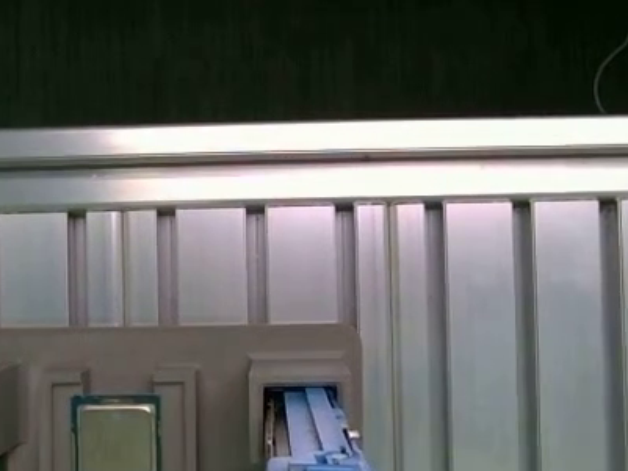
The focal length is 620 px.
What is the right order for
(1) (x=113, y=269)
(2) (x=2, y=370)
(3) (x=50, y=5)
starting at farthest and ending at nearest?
(3) (x=50, y=5)
(1) (x=113, y=269)
(2) (x=2, y=370)

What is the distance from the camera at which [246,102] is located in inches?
42.13

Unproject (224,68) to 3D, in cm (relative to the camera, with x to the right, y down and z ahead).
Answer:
(-15.5, -28.9, 107.3)

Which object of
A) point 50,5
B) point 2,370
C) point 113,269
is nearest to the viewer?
point 2,370

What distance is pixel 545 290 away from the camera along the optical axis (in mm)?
280

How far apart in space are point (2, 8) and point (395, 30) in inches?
27.06

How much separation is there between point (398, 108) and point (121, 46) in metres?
0.492

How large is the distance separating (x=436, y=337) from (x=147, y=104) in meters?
0.898

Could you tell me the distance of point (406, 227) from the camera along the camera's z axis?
0.912ft

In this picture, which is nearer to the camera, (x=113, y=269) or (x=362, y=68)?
(x=113, y=269)

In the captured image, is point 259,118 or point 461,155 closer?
point 461,155

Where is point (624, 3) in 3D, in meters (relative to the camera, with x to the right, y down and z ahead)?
(0.551, -0.412, 1.126)

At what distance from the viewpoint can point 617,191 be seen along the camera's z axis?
28.3 centimetres

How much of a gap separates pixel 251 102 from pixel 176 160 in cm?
82.2

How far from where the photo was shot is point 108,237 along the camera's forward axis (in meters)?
0.270

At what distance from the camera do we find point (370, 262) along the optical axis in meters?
0.276

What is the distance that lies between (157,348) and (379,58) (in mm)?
917

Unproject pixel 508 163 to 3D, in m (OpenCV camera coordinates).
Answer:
(0.087, -0.032, 0.283)

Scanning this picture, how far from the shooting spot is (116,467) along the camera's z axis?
0.247 metres

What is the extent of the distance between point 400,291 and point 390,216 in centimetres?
3.4

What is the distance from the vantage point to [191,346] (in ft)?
0.860

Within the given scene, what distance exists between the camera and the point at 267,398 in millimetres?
232
